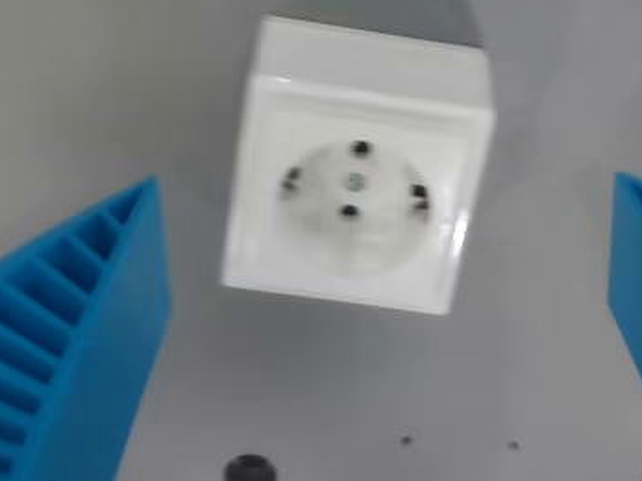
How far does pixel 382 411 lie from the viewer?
378mm

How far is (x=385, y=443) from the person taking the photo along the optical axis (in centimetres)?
38.4

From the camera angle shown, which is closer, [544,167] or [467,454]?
[544,167]

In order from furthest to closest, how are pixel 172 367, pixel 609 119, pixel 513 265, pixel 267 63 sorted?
1. pixel 172 367
2. pixel 513 265
3. pixel 609 119
4. pixel 267 63

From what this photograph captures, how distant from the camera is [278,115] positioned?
0.28 meters

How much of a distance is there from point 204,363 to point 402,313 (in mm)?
67

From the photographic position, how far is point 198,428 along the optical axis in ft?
1.26

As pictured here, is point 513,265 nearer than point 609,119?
No

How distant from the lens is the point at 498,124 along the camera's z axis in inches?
12.86

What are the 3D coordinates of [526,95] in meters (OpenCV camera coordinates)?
(0.060, -0.042, 0.322)

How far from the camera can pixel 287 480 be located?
39.3 centimetres

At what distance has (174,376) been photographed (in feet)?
1.23

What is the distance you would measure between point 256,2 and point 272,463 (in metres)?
0.16

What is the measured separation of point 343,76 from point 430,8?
45mm

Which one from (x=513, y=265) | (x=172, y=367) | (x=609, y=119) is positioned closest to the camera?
(x=609, y=119)

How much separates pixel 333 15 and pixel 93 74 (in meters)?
0.07

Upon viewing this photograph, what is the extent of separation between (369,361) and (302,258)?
0.269 ft

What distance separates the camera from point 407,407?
37.7 cm

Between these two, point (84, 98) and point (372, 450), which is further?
point (372, 450)

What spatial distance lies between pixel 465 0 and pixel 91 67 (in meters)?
0.11

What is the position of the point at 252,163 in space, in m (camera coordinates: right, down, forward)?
(-0.017, -0.019, 0.282)

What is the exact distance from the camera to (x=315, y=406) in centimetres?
37.8

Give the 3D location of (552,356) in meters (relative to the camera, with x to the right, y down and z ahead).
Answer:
(0.076, 0.038, 0.365)
